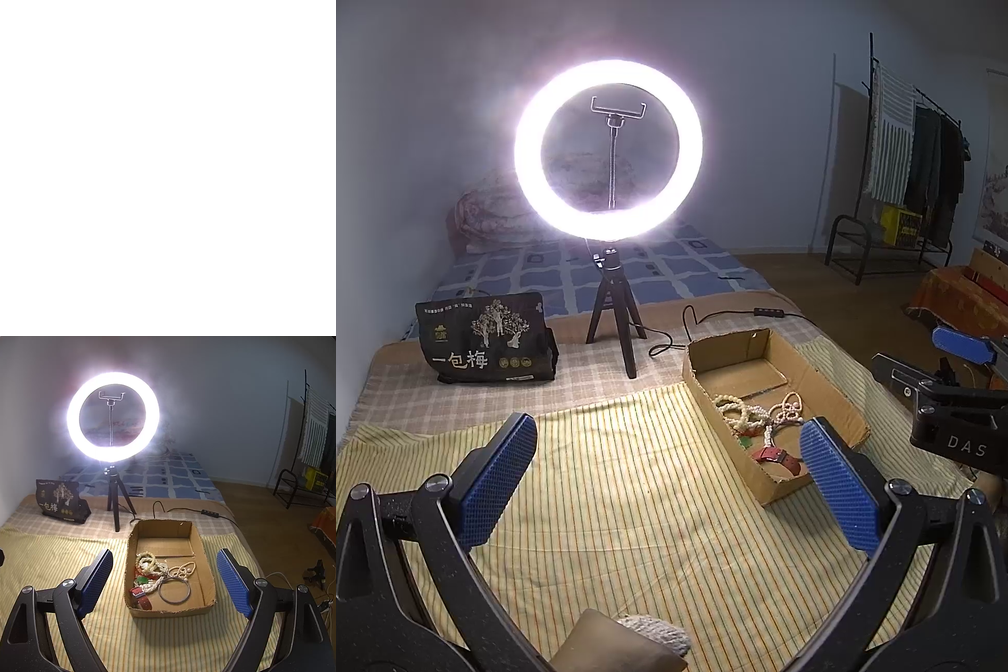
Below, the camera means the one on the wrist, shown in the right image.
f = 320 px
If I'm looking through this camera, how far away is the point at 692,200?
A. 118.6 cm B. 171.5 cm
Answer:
B
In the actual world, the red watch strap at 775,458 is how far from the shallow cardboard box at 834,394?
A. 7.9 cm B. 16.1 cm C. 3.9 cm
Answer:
B
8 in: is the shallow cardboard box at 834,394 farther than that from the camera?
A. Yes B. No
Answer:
A
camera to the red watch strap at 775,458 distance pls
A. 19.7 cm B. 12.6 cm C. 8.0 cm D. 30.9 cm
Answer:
D
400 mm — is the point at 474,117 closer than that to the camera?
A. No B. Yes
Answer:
A
